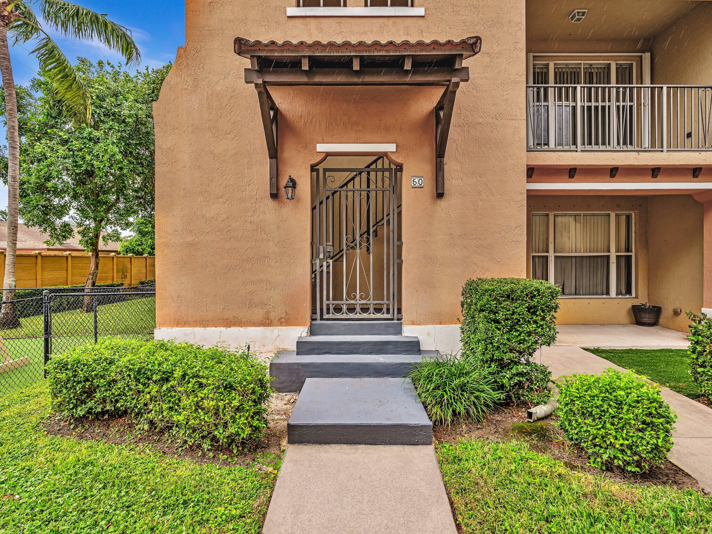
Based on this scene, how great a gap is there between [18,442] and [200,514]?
7.62 feet

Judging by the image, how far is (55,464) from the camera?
9.41ft

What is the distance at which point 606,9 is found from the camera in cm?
684

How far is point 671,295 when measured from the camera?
25.4 feet

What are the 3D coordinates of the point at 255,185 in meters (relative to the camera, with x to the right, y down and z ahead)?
(-1.48, -1.20, 5.04)

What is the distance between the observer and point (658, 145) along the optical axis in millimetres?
7473

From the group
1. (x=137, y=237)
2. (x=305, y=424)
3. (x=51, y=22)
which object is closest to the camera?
(x=305, y=424)

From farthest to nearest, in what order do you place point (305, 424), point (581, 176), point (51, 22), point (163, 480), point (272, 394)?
1. point (51, 22)
2. point (581, 176)
3. point (272, 394)
4. point (305, 424)
5. point (163, 480)

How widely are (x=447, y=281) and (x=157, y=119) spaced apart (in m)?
4.90

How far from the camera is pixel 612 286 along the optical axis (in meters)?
8.37

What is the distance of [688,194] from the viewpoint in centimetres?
725

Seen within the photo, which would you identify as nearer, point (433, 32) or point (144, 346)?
point (144, 346)

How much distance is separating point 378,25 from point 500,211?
3.28 meters

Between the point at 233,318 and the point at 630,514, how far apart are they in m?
4.69

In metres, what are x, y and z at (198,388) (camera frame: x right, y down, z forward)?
(-1.40, 1.09, 3.06)

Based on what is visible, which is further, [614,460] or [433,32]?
[433,32]

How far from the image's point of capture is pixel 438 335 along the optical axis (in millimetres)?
5055

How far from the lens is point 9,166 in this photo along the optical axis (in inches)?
375

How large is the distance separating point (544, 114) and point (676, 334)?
5428mm

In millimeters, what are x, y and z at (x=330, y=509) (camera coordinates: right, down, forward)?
(-177, 1678, 2371)

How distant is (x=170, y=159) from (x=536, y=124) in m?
6.67

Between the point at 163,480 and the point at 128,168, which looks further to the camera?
the point at 128,168

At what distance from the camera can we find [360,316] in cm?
535
